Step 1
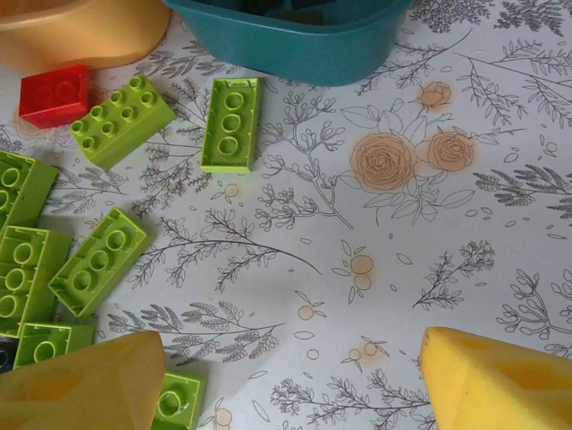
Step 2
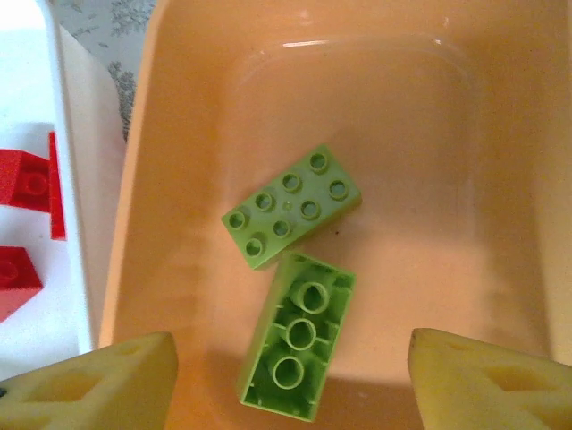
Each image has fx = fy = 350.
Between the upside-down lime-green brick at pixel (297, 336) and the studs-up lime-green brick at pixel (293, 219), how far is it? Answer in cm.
Roughly 5cm in a straight line.
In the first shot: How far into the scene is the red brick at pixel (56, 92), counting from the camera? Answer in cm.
The red brick at pixel (56, 92) sits about 24cm away.
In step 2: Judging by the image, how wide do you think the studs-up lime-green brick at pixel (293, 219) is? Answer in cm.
Looks like 3cm.
